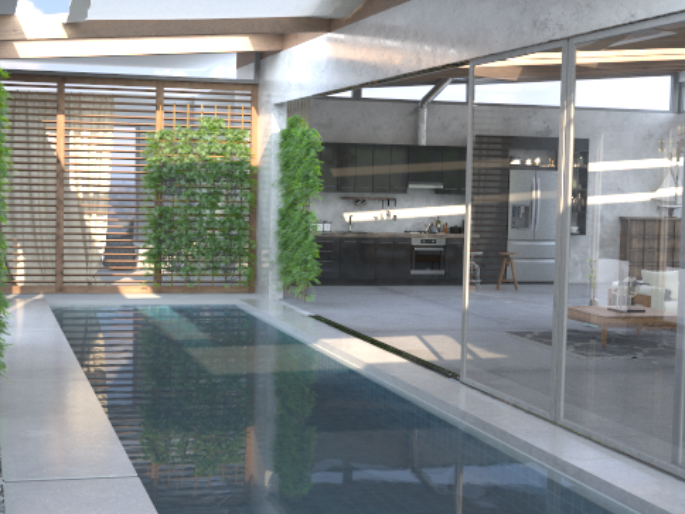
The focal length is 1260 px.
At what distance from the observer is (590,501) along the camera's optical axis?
7031 mm

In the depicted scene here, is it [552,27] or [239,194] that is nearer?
[552,27]

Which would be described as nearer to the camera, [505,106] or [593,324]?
[593,324]

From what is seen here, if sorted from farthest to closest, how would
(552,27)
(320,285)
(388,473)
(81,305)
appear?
(320,285)
(81,305)
(552,27)
(388,473)

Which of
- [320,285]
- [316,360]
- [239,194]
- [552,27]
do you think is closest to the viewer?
[552,27]

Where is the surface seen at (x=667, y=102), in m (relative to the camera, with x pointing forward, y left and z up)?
(7.57, -1.95, 0.93)

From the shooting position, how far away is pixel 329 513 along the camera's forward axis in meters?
6.65

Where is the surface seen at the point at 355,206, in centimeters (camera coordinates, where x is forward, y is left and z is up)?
(2076, -22, 84)

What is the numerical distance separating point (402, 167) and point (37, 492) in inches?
569

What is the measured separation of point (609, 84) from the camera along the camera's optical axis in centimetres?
826

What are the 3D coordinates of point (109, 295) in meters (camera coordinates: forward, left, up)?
(17.83, 3.32, -0.54)

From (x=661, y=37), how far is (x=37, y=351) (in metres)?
6.77

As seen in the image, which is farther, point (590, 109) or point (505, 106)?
point (505, 106)

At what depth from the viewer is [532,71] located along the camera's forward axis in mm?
9395

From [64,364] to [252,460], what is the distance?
3782 millimetres

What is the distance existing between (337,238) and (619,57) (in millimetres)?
12140

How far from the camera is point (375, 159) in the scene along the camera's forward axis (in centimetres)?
2045

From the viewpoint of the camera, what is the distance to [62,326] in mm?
14480

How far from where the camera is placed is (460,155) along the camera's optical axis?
20856 mm

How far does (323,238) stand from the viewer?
2003cm

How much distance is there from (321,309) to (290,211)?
59.0 inches

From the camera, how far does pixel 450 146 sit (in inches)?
819

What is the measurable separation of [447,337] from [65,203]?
7122mm
